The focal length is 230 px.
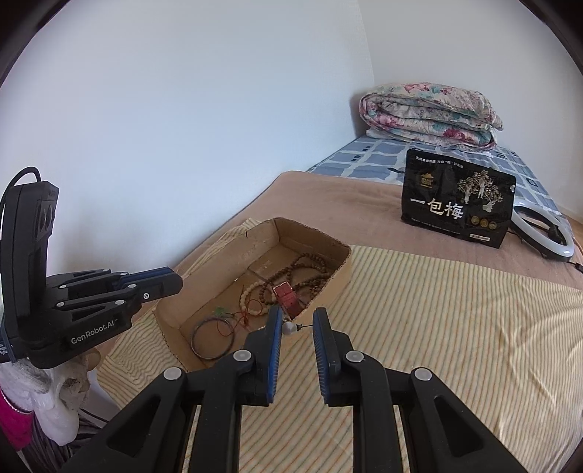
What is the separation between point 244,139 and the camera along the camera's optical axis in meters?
0.556

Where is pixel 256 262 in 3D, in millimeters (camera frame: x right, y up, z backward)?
(-61, -45, -396)

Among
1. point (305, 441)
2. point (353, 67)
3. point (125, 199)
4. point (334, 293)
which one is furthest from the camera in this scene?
point (353, 67)

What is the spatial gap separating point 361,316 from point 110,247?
1.498 ft

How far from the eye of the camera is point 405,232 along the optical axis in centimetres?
40.6

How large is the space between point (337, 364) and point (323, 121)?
0.927 metres

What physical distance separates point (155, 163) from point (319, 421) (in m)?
0.501

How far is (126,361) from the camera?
0.864ft

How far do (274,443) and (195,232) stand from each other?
1.496ft

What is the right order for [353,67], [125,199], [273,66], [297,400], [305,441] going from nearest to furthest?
1. [305,441]
2. [297,400]
3. [125,199]
4. [273,66]
5. [353,67]

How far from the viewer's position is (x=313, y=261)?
0.375 m

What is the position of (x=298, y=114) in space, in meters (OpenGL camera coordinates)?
(0.024, 0.424, -0.707)

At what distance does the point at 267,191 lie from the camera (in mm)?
638

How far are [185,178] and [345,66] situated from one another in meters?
0.979

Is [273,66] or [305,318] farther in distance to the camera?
[273,66]

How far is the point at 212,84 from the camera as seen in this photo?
1.389 feet

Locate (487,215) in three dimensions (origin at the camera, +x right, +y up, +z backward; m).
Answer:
(0.364, 0.048, -0.305)

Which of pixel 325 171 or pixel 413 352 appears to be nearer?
pixel 413 352

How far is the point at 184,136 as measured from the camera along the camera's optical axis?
0.417 m

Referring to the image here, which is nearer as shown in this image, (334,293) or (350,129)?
(334,293)

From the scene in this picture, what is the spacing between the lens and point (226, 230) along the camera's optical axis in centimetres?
51.7

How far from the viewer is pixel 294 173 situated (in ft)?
2.269

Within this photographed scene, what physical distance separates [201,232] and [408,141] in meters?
1.022
